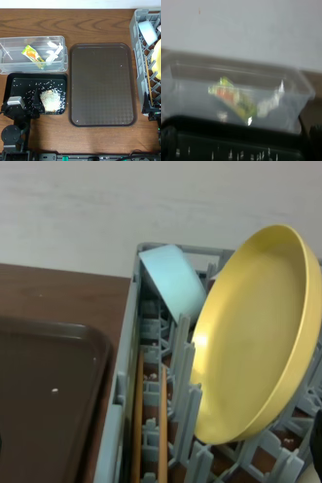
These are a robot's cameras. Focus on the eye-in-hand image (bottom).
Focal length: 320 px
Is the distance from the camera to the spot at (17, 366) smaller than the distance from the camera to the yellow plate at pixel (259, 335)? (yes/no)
no
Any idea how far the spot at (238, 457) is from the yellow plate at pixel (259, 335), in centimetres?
It's about 10.6 centimetres.
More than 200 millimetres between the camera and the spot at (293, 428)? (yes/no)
yes
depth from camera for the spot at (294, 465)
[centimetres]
The spot at (294, 465) sits about 18.5 centimetres away.
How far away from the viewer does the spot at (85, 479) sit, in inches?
Roughly 9.9 inches.
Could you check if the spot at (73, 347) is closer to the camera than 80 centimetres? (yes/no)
yes
